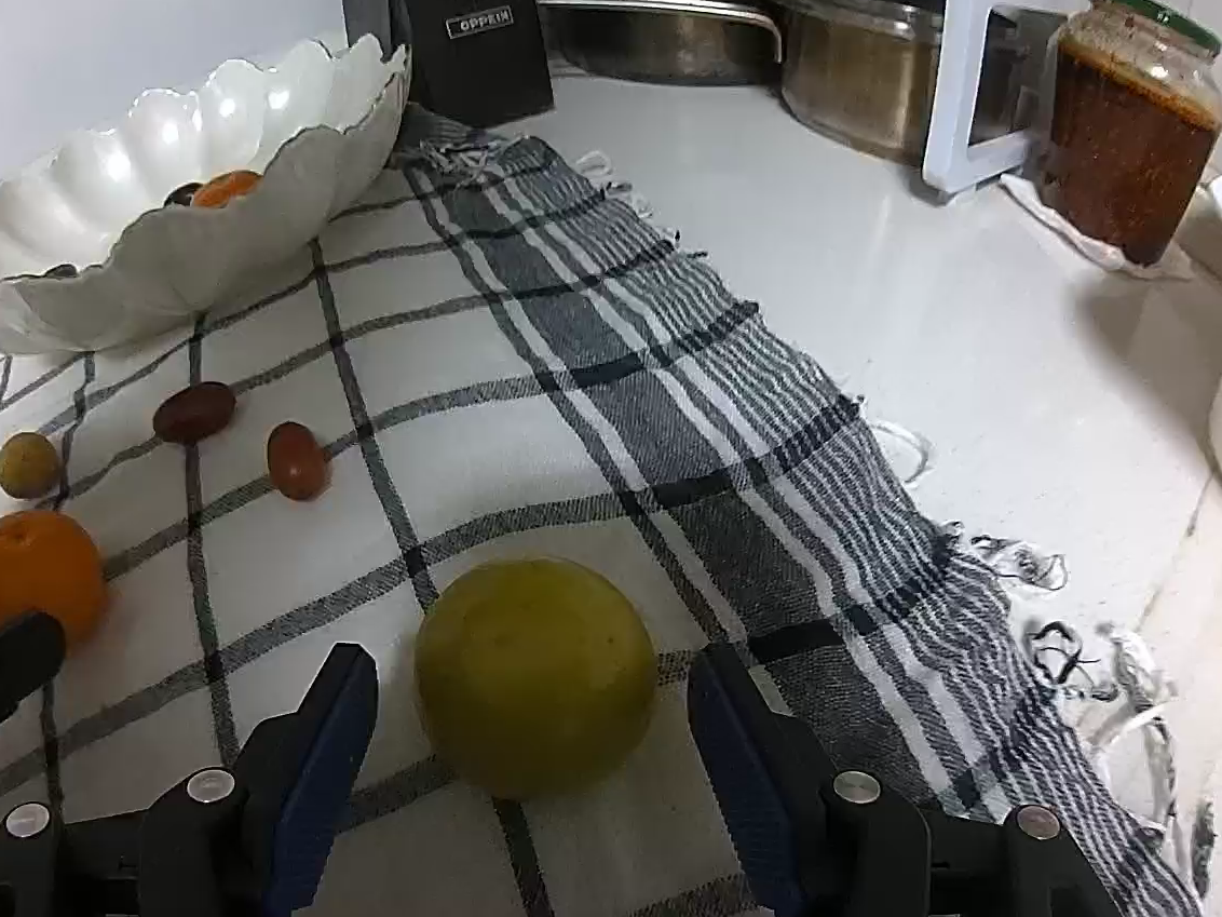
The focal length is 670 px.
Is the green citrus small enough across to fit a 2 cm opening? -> no
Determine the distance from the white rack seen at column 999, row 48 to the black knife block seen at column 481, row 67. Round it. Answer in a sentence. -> I'd say 29 cm.
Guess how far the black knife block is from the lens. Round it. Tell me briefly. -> 34 cm.
